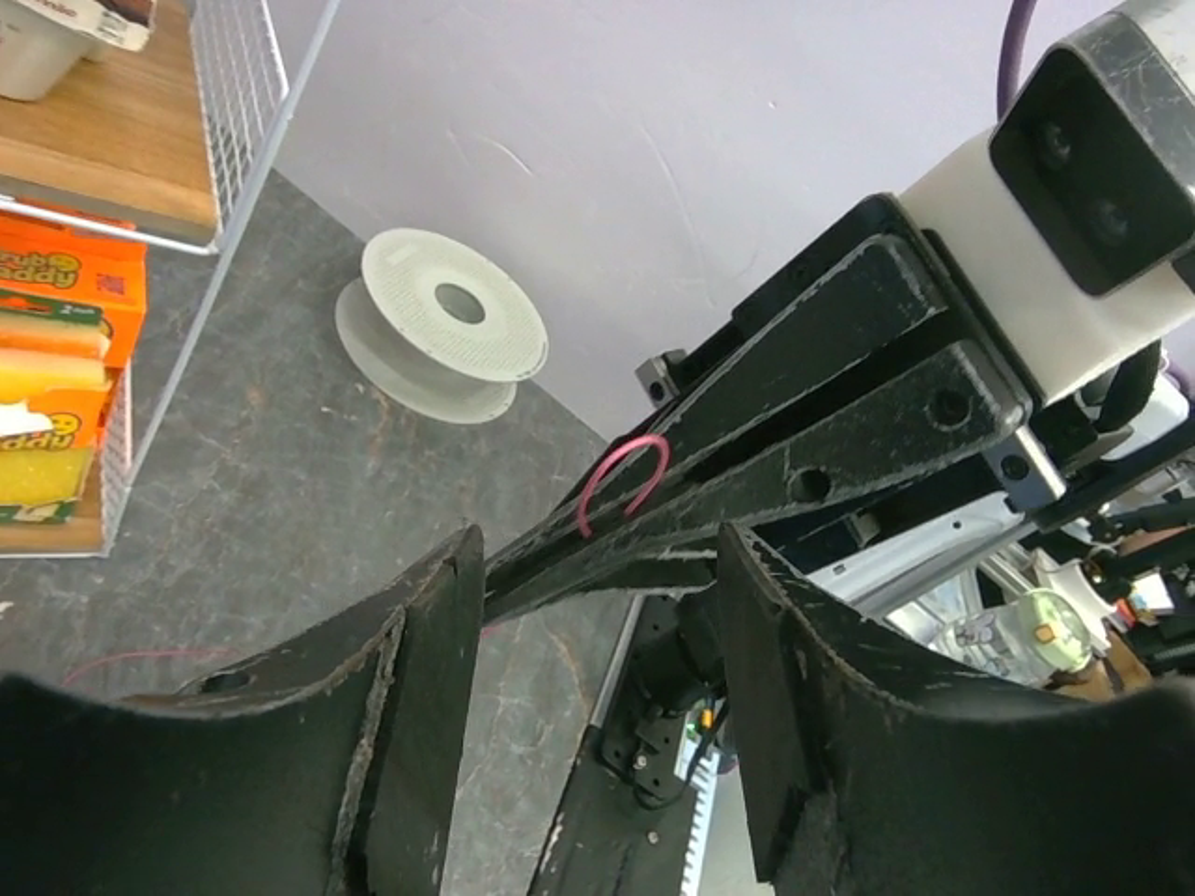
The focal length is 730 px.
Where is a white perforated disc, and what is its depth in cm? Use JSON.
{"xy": [407, 266], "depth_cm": 69.4}
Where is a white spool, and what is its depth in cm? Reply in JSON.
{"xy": [441, 331], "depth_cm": 66.5}
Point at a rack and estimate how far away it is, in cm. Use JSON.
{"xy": [159, 139], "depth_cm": 31.5}
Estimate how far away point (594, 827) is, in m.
0.529
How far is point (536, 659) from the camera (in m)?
0.593
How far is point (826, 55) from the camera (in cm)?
63.6
